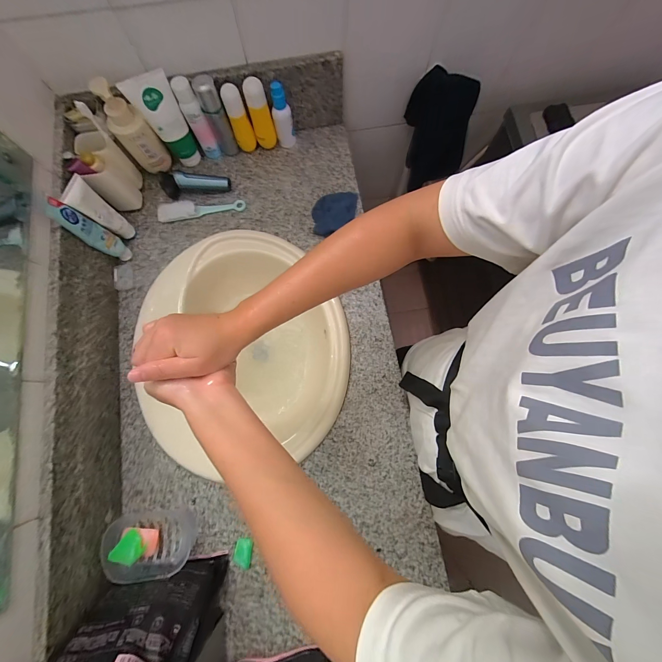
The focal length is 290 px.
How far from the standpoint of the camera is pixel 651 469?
151 mm

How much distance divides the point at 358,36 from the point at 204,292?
647 millimetres

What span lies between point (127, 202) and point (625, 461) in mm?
914

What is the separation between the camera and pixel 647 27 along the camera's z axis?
645mm

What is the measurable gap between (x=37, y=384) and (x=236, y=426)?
1.360ft

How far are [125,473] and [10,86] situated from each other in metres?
0.794

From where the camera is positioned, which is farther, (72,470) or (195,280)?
(195,280)

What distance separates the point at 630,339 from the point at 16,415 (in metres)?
0.699

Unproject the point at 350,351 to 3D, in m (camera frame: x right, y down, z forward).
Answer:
(0.041, 0.044, 0.631)

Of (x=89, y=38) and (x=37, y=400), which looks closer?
(x=37, y=400)

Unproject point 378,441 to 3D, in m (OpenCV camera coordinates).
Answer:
(0.095, 0.223, 0.588)

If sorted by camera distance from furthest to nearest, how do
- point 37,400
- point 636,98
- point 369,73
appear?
point 369,73
point 37,400
point 636,98

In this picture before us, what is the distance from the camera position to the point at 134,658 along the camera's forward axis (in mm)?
383

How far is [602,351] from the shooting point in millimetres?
185

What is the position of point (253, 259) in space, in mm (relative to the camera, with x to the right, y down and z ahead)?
(-183, -168, 688)

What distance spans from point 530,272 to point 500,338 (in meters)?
0.069

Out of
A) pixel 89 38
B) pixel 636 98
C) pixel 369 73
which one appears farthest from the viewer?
pixel 369 73

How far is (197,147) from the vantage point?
0.711 meters

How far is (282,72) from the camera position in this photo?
0.619 meters

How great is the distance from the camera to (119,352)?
0.640 m

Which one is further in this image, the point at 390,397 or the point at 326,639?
the point at 390,397

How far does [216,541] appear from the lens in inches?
21.89

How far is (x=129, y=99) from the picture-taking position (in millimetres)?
583
